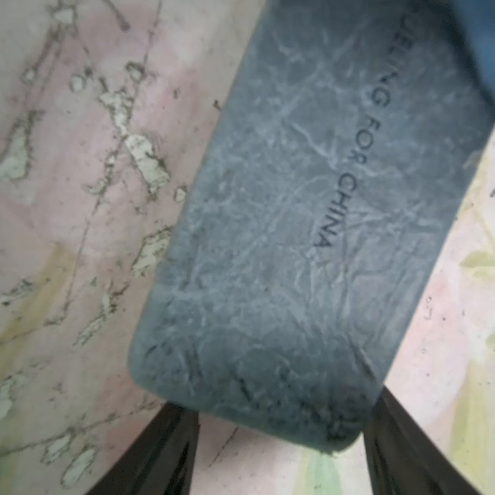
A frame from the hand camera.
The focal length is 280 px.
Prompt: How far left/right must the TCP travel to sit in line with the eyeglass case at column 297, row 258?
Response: 0.4 cm right

